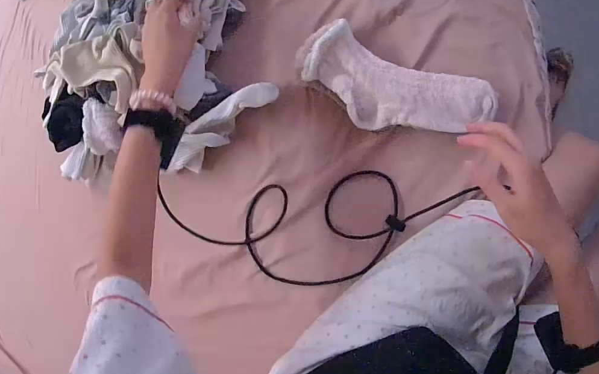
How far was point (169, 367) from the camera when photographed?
10.28 inches

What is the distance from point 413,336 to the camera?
378 millimetres

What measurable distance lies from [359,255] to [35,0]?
36.69 inches

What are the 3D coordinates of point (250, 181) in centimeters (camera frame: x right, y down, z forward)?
(-7.1, -0.8, 53.8)

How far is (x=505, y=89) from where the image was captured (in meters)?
0.461

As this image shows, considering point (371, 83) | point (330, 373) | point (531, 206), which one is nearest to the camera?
point (531, 206)

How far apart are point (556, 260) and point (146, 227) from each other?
42.0 cm

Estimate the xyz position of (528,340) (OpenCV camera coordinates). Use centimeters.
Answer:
(29.4, 21.1, 38.7)

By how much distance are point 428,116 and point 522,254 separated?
0.722 ft

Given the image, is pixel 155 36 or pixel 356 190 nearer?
pixel 155 36

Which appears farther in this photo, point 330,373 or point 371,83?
point 371,83

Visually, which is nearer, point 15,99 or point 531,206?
point 531,206

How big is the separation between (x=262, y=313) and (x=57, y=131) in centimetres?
44.5

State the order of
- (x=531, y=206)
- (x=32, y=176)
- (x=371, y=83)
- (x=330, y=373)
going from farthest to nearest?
(x=32, y=176) > (x=371, y=83) > (x=330, y=373) > (x=531, y=206)

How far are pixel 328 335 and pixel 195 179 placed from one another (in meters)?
0.303

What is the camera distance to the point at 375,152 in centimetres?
50.3

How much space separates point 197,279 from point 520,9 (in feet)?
2.195

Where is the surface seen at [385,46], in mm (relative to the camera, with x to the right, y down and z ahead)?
(125, -198, 494)

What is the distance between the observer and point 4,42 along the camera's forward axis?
2.247 feet

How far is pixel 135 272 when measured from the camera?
379 millimetres

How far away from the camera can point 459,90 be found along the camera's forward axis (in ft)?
1.481

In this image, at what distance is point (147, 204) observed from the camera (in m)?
0.383

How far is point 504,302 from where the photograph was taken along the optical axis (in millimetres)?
383
